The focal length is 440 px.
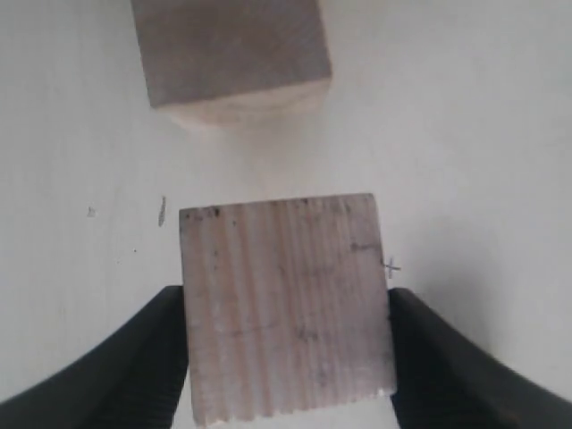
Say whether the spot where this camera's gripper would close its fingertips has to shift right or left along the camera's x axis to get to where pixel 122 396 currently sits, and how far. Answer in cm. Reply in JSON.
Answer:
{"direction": "left", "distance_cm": 2.6}

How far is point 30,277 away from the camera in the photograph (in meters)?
0.206

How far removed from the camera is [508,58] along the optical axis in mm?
201

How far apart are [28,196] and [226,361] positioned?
0.157m

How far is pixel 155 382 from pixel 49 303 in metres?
0.140

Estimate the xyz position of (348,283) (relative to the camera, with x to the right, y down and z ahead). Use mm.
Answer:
(15, 20, 102)

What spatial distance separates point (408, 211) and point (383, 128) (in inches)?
1.56

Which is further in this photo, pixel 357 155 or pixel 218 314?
pixel 357 155

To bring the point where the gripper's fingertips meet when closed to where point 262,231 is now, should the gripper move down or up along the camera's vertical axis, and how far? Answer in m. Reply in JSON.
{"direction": "up", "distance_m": 0.024}

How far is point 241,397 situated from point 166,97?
0.095 meters

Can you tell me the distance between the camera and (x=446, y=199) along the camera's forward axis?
200 millimetres

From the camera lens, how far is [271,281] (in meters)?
0.100

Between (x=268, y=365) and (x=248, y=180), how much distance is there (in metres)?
0.116

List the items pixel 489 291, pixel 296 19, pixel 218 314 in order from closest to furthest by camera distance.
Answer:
pixel 218 314 → pixel 296 19 → pixel 489 291

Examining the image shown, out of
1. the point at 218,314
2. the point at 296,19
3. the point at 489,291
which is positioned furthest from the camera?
the point at 489,291

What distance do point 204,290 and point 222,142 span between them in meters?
0.116

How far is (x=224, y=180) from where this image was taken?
0.204 meters

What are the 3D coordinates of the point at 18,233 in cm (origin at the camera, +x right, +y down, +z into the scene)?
(-12.4, 1.7, 20.7)

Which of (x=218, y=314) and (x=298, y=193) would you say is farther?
(x=298, y=193)

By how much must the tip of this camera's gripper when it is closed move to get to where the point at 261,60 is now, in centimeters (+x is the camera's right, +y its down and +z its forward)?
(-0.7, -7.7, 2.4)

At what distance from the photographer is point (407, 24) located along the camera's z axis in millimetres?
203

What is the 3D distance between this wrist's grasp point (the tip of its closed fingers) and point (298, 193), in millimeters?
89

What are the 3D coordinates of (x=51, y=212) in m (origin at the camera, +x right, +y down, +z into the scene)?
(-0.108, 0.007, 0.206)

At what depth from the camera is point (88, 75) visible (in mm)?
207

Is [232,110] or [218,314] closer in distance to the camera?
[218,314]

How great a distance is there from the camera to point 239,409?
0.096 metres

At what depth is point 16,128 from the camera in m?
0.207
